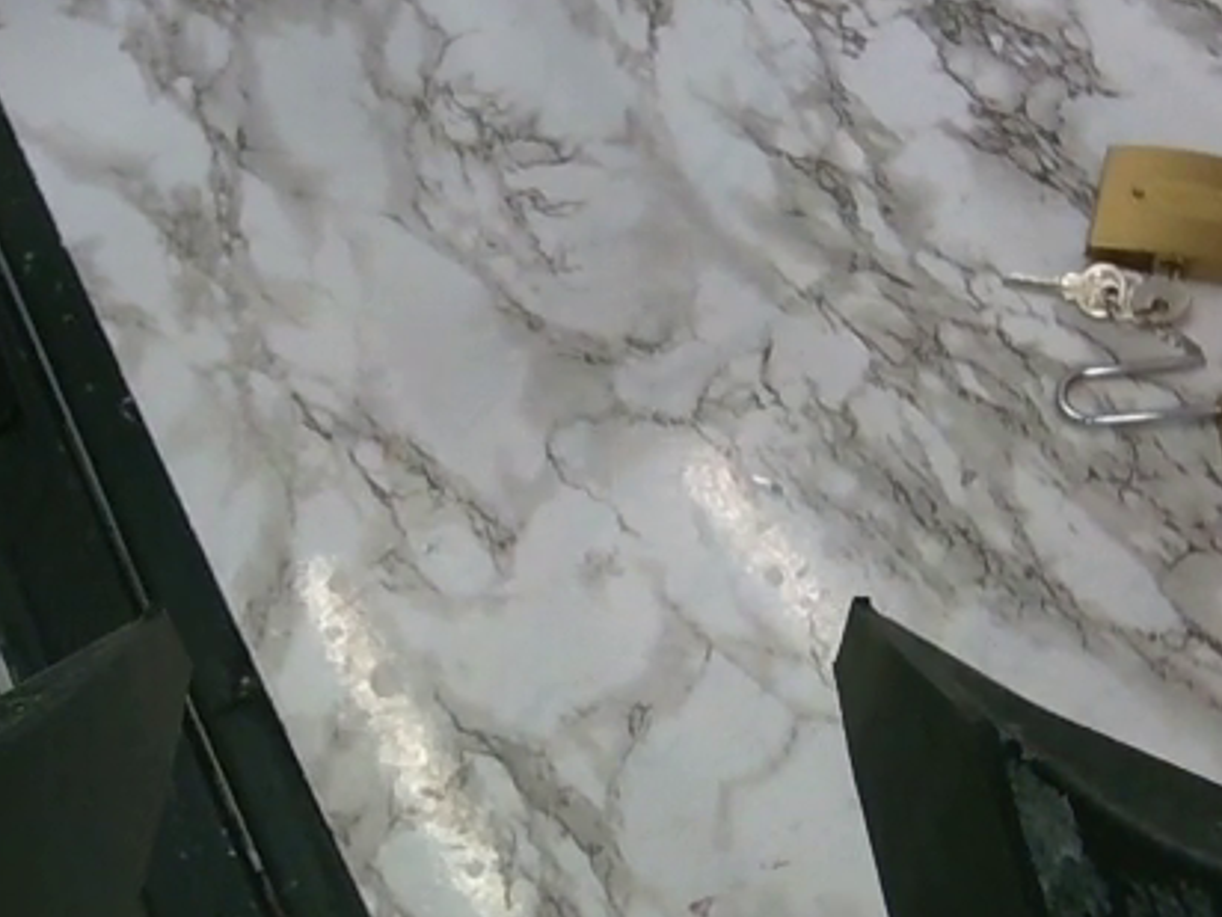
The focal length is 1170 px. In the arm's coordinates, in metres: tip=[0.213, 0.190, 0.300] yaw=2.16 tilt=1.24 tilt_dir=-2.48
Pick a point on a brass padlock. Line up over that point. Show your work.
Brass padlock: at (1176, 209)
Spot straight below the gripper: (717, 832)
Gap right in the picture: about 0.186 m
Gap up in the picture: about 0.214 m
Picture right, in the arm's axes = (cos(yaw), sin(yaw)) = (cos(2.16), sin(2.16)) = (-0.556, 0.831)
Picture up, in the arm's axes = (-sin(yaw), cos(yaw)) = (-0.831, -0.556)
Move = gap right * picture right + gap up * picture up = 0.186 * (-0.556, 0.831) + 0.214 * (-0.831, -0.556) = (-0.281, 0.036) m
New position = tip + move = (0.213, 0.190) + (-0.281, 0.036) = (-0.068, 0.226) m
Distance to move = sqrt((-0.281)^2 + 0.036^2) = 0.283 m
Lined up before moving (within 0.02 m)? 0.283 >= 0.02, so no
